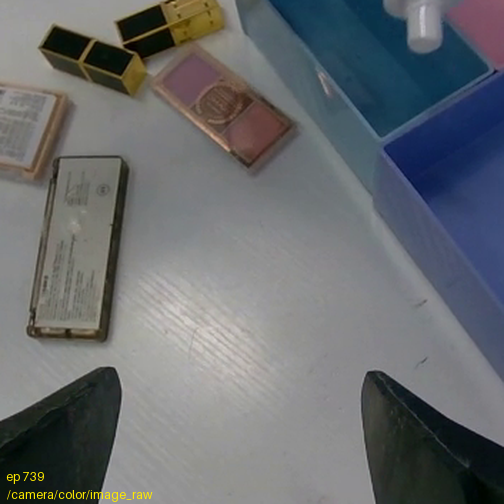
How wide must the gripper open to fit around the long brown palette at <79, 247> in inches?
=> 2.2
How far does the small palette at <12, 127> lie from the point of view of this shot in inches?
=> 15.9
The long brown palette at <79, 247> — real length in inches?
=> 5.0
